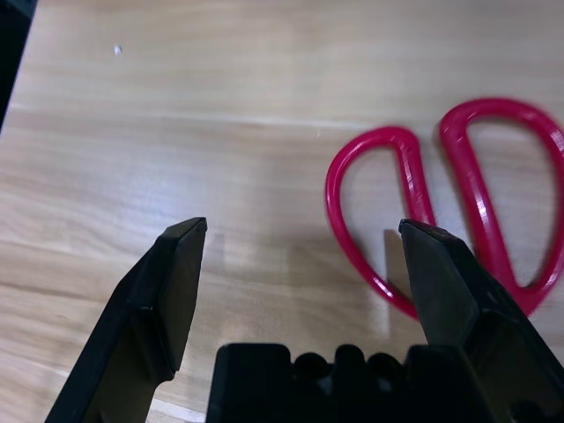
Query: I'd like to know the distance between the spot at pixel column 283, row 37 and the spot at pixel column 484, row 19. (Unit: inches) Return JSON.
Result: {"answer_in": 3.6}
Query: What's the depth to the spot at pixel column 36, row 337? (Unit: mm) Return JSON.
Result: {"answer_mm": 182}
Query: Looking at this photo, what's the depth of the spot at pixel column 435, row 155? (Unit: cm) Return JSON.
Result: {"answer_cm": 14.7}
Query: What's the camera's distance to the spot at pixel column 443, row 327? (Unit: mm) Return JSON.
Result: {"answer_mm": 93}
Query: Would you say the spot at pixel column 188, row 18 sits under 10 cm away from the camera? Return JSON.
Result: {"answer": false}
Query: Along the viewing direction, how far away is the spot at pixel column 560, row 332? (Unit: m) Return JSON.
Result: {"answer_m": 0.125}
